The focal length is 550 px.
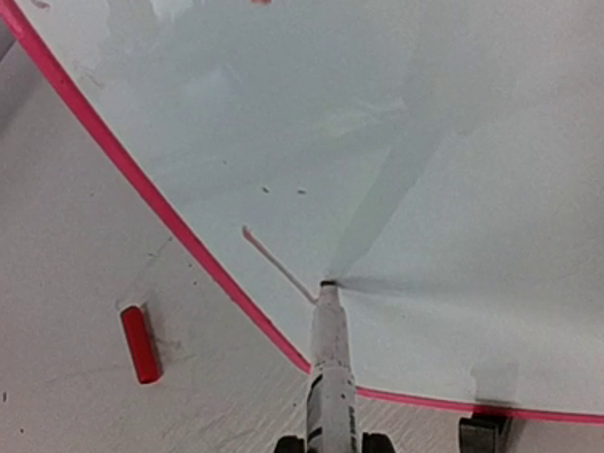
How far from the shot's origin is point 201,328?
0.917 ft

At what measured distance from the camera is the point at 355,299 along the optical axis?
144mm

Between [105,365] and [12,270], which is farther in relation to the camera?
[12,270]

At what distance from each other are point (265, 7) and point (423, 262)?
0.07 metres

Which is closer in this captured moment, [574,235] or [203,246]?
[574,235]

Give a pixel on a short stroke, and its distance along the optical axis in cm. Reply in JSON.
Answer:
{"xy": [277, 264], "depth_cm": 14.2}

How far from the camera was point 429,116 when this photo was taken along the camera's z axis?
3.36 inches

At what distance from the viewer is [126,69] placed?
0.328ft

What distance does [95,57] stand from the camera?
3.91 inches

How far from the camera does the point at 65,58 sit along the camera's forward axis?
102 millimetres

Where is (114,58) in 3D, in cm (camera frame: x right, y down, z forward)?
(-3.6, -3.1, 9.8)

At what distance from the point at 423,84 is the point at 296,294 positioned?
0.09m

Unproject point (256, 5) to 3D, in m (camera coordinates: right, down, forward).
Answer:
(-0.007, -0.033, 0.078)

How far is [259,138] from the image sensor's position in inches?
4.12

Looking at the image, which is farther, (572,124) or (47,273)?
(47,273)

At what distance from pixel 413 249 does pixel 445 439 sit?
0.12 meters

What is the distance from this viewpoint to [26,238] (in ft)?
1.25

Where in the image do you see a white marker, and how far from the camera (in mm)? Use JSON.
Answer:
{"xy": [330, 376], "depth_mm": 109}
